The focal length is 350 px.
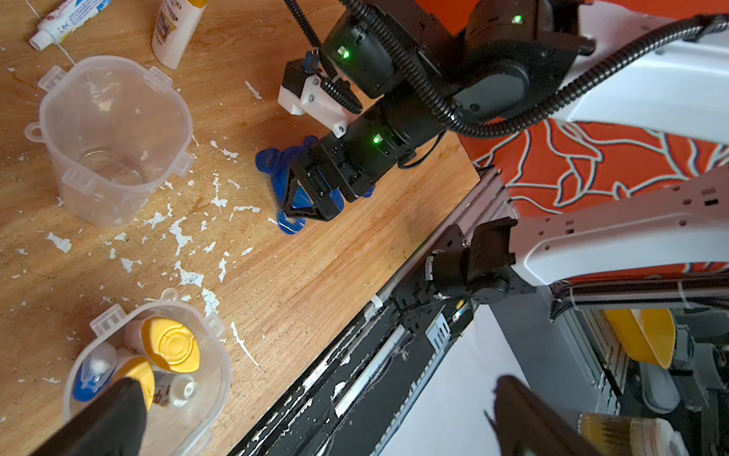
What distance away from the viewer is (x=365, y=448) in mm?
428

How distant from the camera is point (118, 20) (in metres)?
0.319

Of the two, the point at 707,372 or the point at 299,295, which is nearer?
the point at 299,295

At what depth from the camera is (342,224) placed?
469mm

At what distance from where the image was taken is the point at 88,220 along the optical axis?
27.2 cm

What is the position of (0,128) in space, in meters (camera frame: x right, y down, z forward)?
(-0.300, -0.076, 0.246)

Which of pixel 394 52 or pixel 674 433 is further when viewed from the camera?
pixel 674 433

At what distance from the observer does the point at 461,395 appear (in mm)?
554

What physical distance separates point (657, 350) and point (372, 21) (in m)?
1.070

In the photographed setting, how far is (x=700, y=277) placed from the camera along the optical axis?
0.660 metres

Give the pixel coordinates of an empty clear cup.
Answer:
(115, 141)

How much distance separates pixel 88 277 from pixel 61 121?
0.147 m

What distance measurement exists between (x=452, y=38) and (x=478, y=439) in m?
0.515

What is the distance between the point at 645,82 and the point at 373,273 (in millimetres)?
331

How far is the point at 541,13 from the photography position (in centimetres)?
23.2

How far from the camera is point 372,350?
0.465m

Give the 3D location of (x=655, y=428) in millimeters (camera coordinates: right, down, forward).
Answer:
(468, 303, 675)

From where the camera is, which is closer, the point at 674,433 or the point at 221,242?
the point at 221,242
